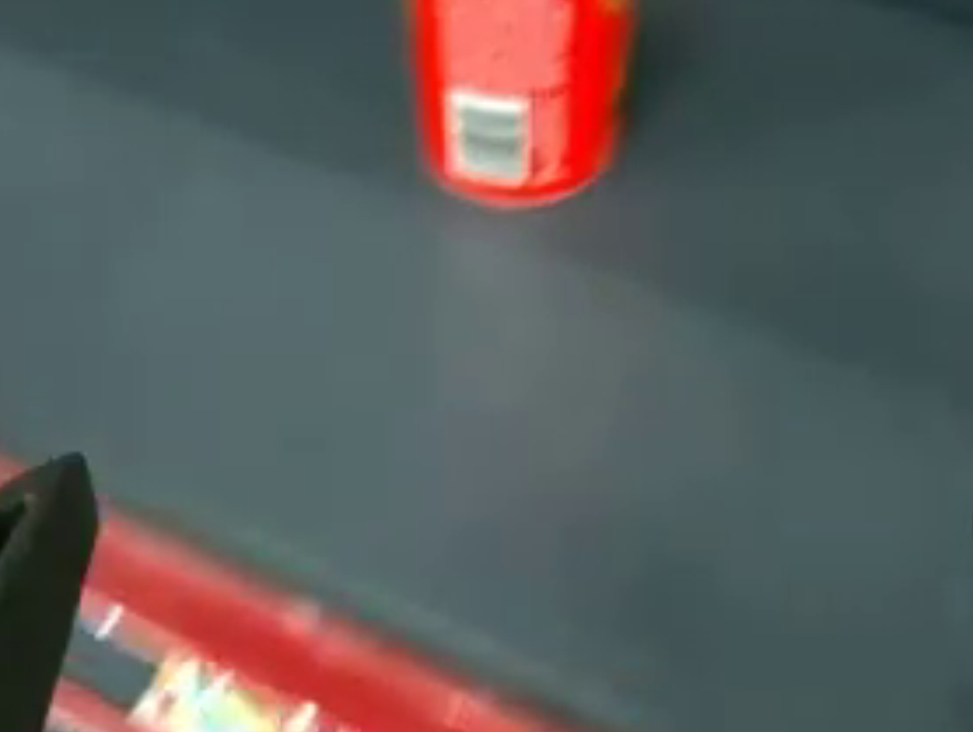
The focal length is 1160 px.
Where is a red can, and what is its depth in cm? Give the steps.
Pixel: (523, 40)
Opposite edges: (418, 56), (628, 56)
Size in pixels = 628 − 418 = 210 px
Physical size ≈ 6.1 cm
Distance = focal length × physical size / size in pixels = 1160 × 6.1 / 210 = 33.7 cm
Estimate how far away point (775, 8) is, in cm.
40.9
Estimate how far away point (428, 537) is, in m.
0.32
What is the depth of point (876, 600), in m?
0.31
